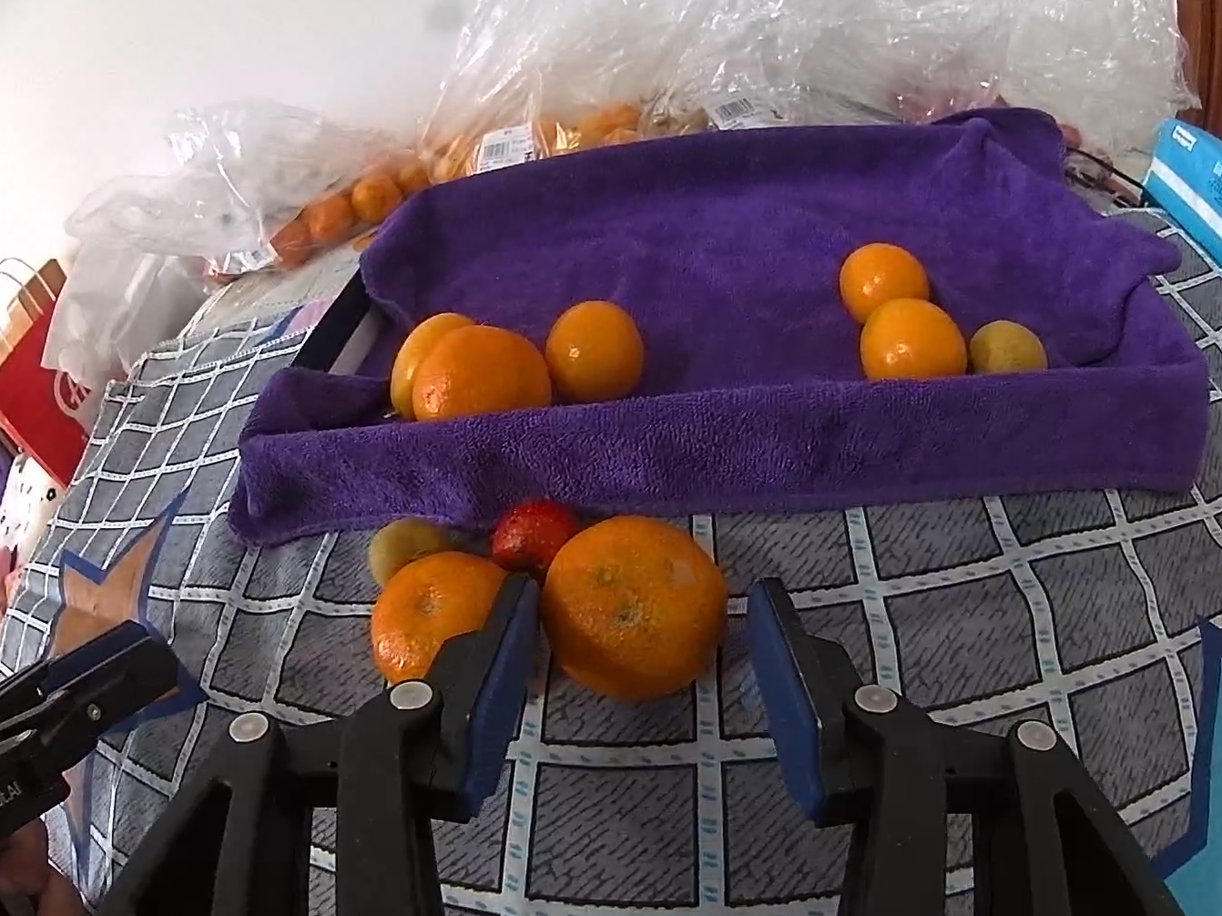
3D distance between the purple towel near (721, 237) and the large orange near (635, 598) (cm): 19.0
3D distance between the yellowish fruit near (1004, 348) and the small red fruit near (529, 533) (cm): 14.4
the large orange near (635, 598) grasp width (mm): 39
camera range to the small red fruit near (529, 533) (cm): 13.7
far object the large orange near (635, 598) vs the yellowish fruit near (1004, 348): yellowish fruit
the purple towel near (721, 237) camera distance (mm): 245
